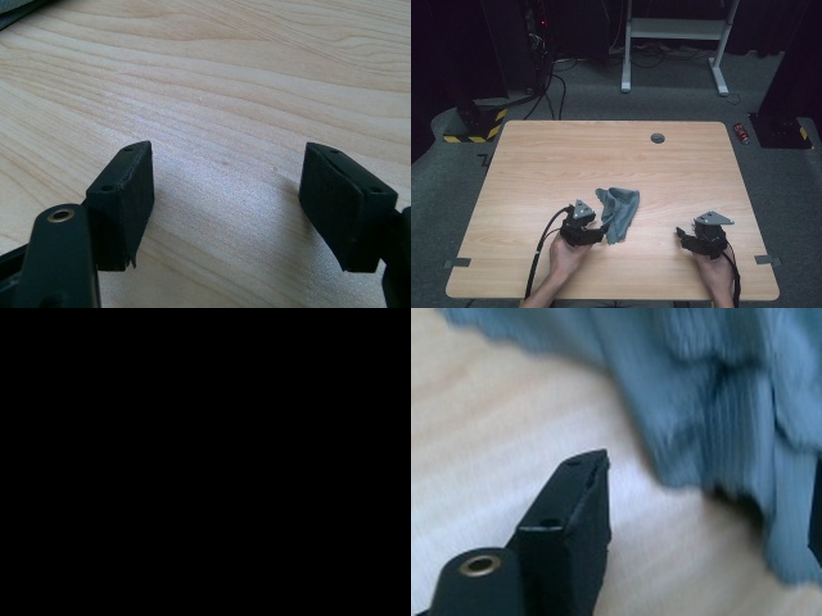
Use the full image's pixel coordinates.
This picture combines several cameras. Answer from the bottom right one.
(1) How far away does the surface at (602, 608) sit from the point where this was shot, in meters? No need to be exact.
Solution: 0.11 meters
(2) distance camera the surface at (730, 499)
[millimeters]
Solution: 121 millimeters
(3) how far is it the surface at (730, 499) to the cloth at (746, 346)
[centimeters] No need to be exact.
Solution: 4 centimeters
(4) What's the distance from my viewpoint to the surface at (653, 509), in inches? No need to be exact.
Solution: 5 inches
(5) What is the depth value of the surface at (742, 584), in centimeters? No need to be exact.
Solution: 11 centimeters
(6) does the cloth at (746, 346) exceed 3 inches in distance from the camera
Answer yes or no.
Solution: Yes
